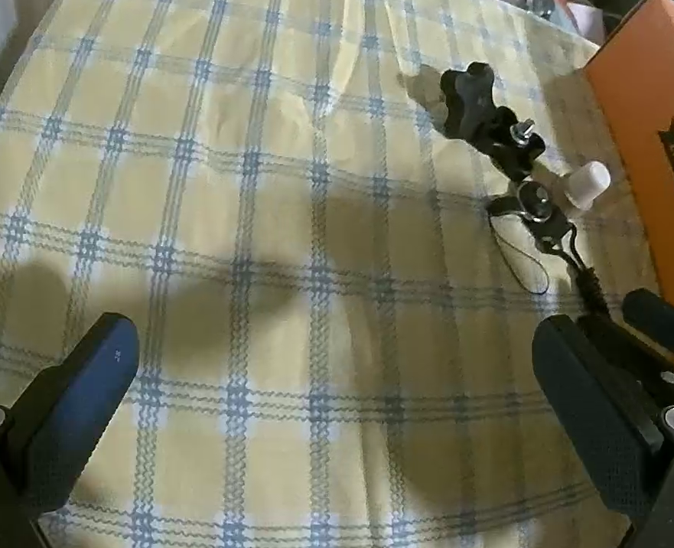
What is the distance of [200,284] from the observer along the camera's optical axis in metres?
0.163

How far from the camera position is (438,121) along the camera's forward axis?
23.2 cm

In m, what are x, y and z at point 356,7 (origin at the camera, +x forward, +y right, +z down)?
(0.243, 0.012, -0.154)

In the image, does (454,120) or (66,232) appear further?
(454,120)

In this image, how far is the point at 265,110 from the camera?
197mm

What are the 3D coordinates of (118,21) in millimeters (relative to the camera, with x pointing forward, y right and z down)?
(188, -108, -118)

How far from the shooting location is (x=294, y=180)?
190 mm

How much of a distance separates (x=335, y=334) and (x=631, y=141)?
254mm

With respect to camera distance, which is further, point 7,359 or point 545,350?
point 7,359

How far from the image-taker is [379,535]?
15.1 centimetres

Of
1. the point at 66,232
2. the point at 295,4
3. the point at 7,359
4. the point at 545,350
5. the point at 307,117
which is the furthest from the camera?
the point at 295,4

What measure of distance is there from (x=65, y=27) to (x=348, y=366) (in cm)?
20.0

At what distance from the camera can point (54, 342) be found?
0.456ft

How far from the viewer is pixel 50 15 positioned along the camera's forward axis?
0.176 meters

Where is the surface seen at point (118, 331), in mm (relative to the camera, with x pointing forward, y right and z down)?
(100, -49, 15)

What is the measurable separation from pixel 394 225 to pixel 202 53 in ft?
0.391

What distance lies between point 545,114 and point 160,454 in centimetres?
28.1

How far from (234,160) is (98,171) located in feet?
0.183

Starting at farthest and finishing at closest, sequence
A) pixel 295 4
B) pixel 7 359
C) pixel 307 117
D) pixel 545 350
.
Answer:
pixel 295 4 → pixel 307 117 → pixel 7 359 → pixel 545 350

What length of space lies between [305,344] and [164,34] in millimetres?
157

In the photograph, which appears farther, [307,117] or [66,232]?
[307,117]

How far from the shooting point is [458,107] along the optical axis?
21.8cm

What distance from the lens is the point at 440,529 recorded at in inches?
6.20
